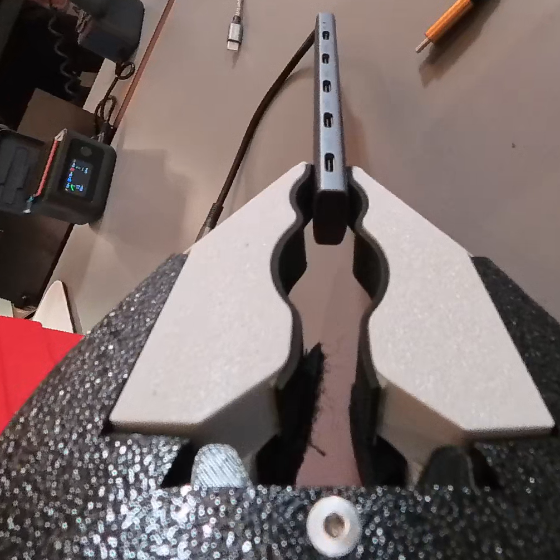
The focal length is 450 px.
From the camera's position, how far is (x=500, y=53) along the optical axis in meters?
0.146

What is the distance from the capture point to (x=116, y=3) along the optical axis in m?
0.471

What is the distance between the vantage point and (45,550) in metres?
0.059

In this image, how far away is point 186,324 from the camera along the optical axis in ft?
0.274

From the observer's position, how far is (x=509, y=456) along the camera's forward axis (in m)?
0.061

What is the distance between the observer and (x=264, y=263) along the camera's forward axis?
9.4 cm

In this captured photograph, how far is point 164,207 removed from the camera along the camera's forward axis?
336 millimetres

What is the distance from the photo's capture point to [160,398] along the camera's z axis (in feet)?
0.239
